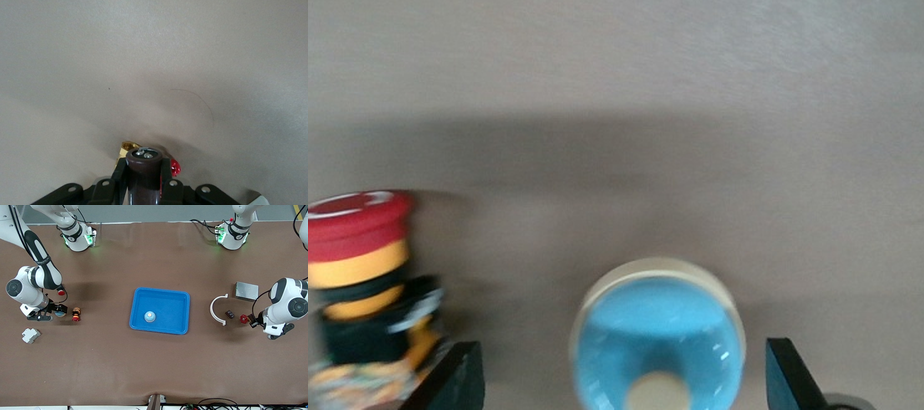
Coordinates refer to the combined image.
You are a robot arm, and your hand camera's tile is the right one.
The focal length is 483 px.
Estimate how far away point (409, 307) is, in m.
0.164
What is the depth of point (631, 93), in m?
0.171
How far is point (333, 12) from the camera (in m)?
0.167
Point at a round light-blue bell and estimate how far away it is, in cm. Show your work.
Pixel: (655, 366)
Opposite edges: (573, 339), (742, 367)
Size in pixels = √((742 - 573)² + (367 - 339)²) = 171 px
Real size ≈ 5.7 cm
Distance = focal length · real size / size in pixels = 483 · 5.7 / 171 = 16.1 cm
